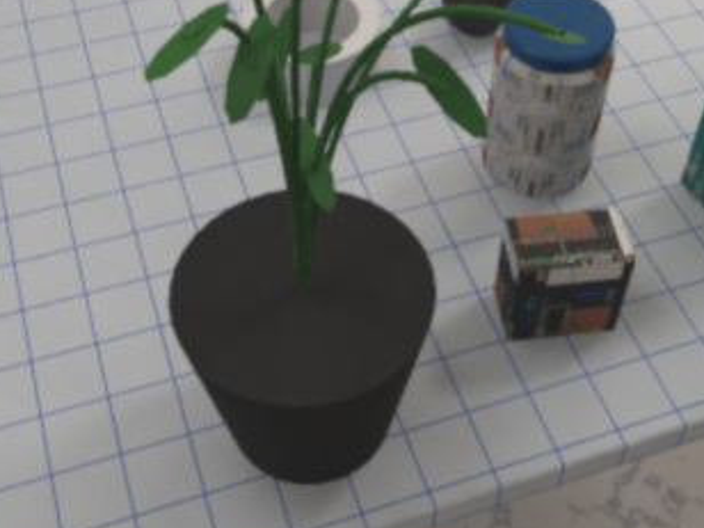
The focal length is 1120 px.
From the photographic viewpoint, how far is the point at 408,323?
594 mm

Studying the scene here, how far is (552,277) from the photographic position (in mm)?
688

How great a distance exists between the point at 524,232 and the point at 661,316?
0.421ft

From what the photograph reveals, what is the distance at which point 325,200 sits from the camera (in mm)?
513

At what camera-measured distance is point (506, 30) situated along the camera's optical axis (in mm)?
724

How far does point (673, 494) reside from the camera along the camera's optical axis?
1.670 m

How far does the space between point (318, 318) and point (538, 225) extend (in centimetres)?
17.9

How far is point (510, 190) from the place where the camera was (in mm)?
813

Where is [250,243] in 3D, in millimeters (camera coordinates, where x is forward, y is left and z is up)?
(627, 57, 12)

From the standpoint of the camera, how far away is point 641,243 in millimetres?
791

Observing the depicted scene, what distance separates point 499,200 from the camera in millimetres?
816

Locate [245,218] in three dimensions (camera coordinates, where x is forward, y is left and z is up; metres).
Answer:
(0.638, 0.061, 0.026)
